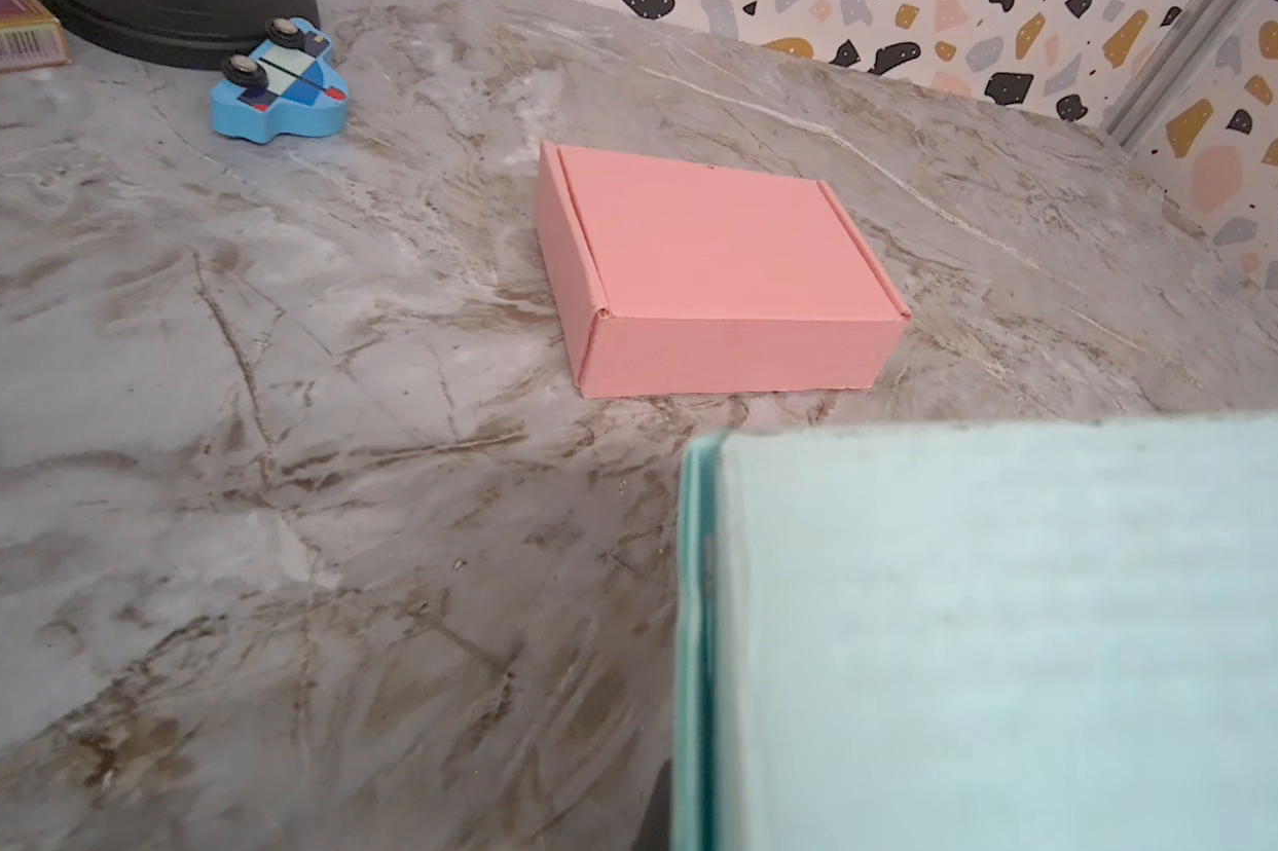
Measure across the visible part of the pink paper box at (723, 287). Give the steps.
True size ≈ 10.7 cm
Edges: (719, 168), (727, 391)
Size in pixels = √((727 − 719)² + (391 − 168)²) = 223 px
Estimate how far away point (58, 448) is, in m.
0.203
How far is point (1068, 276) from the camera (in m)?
0.501
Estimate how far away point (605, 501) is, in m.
0.255
